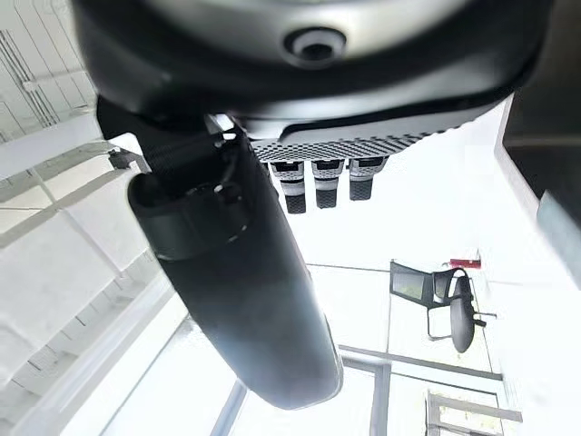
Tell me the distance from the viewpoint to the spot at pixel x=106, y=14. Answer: Approx. 4.1 cm
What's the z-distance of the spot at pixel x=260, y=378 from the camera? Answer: Approx. 8.9 cm
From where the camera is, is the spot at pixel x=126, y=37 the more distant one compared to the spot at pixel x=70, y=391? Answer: Nope
